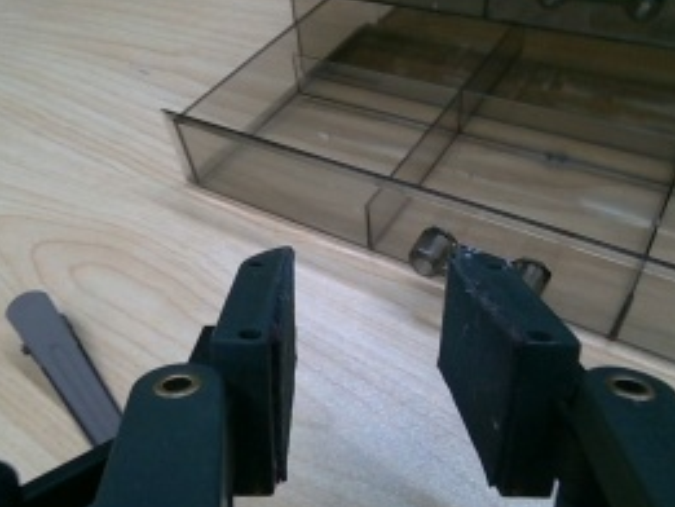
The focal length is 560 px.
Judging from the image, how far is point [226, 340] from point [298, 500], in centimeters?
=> About 6.7 cm apart.
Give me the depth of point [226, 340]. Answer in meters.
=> Approximately 0.071 m.
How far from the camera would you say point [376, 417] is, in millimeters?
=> About 135 mm from the camera.
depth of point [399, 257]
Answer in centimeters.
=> Looks like 16.9 cm.
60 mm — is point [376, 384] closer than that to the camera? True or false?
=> False.
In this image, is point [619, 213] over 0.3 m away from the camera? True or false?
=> False.
